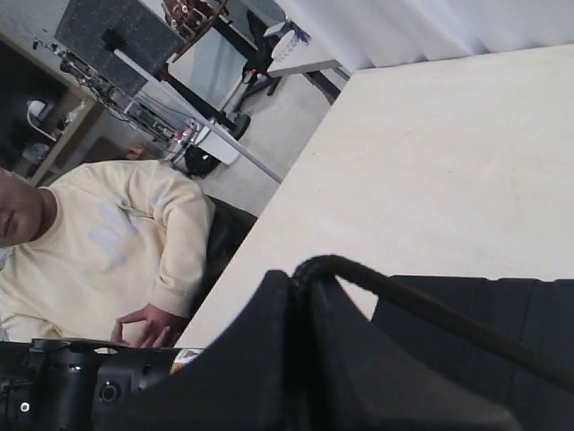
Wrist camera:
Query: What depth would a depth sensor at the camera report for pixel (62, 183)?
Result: Roughly 122.4cm.
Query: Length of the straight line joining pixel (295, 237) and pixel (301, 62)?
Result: Approximately 57.0cm.
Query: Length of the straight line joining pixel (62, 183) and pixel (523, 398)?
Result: ~123.7cm
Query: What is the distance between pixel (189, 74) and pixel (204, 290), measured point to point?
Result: They're about 304.5cm apart.
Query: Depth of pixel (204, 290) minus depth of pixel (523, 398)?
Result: 90.2cm more distance.
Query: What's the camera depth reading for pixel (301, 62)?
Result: Roughly 106.6cm.
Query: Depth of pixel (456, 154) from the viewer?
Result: Estimated at 48.8cm.
